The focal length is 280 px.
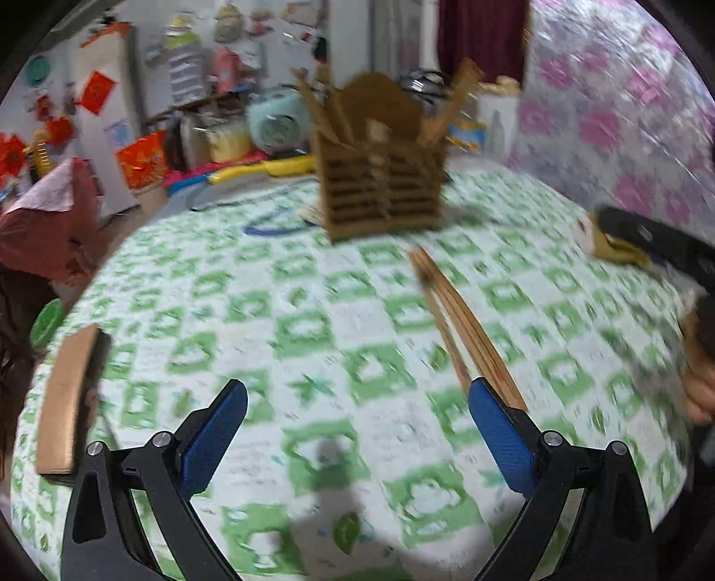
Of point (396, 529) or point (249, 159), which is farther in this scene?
point (249, 159)

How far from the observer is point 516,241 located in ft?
1.013

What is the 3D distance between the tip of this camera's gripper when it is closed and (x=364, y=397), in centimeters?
4.6

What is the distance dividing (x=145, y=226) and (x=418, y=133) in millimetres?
558

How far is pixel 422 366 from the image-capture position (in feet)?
0.606

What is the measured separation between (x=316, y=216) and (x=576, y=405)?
1.141 feet

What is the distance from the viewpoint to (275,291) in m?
0.249

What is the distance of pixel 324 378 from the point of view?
179mm

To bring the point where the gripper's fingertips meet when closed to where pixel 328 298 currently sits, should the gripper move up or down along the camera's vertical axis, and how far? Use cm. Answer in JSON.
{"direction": "up", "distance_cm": 4.0}

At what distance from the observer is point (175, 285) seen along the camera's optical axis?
265mm

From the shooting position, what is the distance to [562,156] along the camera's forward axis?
1.610 feet

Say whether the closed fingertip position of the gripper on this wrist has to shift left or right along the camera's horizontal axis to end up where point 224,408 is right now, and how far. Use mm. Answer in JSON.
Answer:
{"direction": "left", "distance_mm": 50}

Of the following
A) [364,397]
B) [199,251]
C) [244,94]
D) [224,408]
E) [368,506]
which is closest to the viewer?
[224,408]

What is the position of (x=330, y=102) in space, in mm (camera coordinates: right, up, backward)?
(-31, 226, -246)

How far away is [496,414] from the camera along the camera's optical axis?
0.278 ft

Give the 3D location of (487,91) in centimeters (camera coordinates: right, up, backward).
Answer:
(44.9, 74.1, -66.2)

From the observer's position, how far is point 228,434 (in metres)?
0.088

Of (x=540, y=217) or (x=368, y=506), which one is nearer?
(x=368, y=506)

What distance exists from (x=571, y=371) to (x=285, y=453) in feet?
0.709

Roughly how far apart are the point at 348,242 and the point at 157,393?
249mm

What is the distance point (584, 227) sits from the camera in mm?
300

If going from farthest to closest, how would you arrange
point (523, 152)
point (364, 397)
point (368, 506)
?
point (523, 152)
point (364, 397)
point (368, 506)

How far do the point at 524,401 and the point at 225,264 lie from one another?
317mm

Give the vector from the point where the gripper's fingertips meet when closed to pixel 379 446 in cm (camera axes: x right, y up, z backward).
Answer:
(1.2, -4.7, -1.3)

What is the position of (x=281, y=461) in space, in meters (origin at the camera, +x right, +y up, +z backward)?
(-0.044, -0.090, -0.135)

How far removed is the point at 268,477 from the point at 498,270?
0.905 ft

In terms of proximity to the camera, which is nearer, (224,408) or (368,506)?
(224,408)
